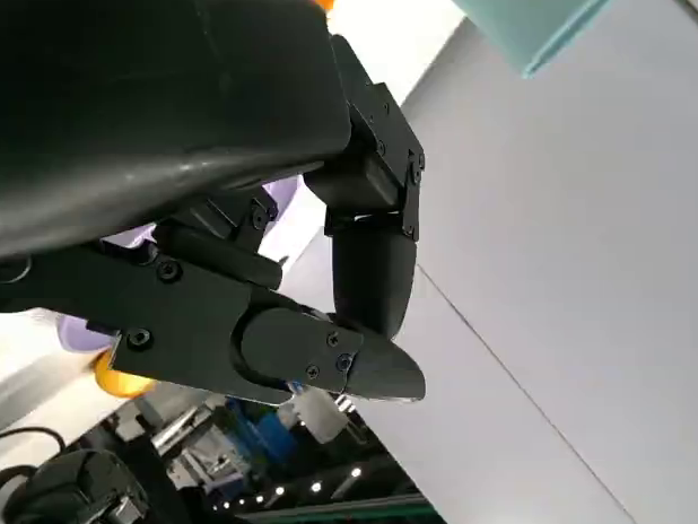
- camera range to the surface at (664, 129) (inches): 14.3
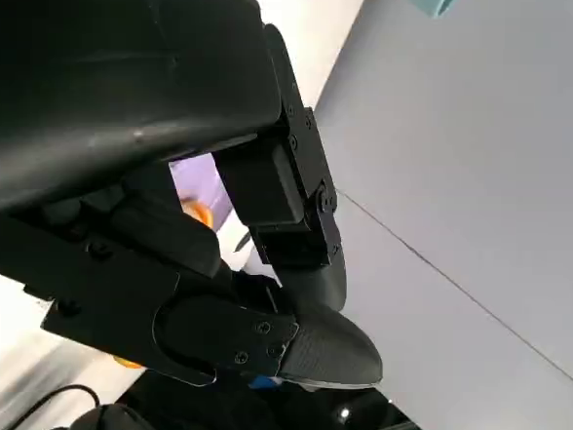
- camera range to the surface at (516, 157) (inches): 16.7
